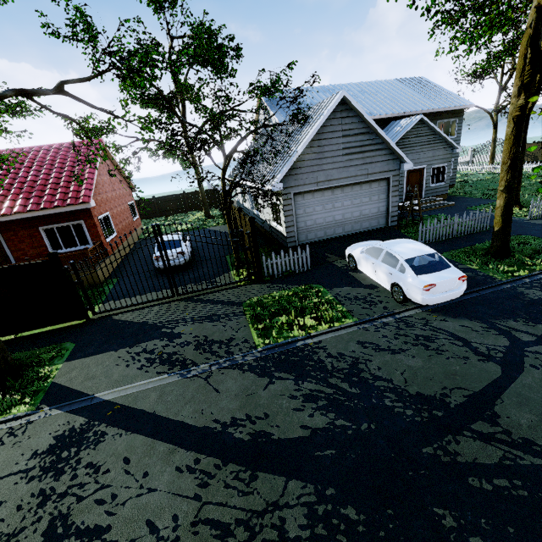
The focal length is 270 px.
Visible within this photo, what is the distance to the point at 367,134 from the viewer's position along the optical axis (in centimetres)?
1217

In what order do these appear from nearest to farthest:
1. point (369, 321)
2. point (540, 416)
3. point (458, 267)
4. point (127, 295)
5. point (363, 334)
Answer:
point (540, 416) < point (363, 334) < point (369, 321) < point (458, 267) < point (127, 295)

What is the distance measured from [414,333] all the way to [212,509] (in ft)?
19.2

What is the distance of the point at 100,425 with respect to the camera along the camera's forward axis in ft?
18.7

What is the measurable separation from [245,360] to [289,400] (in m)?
1.77

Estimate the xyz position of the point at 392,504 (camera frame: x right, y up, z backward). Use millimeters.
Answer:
(1697, -3257, -3783)

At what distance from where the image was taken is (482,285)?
29.0 ft

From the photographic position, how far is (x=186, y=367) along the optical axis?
7.02m

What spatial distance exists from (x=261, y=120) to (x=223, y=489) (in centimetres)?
2564

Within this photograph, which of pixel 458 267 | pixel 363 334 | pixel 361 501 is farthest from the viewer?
pixel 458 267

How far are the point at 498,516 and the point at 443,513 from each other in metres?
0.67

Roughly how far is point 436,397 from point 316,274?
6385 mm

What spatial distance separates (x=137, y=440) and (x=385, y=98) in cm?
2588

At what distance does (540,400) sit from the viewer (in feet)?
16.1

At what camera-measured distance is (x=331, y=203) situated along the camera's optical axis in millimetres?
12953

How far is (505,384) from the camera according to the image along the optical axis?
5.32 metres

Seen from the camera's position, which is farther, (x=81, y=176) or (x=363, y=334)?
(x=81, y=176)

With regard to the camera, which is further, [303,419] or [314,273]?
[314,273]

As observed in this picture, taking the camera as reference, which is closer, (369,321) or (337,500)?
(337,500)

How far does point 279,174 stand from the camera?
11.7m

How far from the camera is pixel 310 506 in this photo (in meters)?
3.88

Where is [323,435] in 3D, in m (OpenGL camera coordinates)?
(0.93, -2.94, -4.84)

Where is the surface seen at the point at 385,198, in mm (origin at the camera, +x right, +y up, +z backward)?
(5756, 3632, -13594)
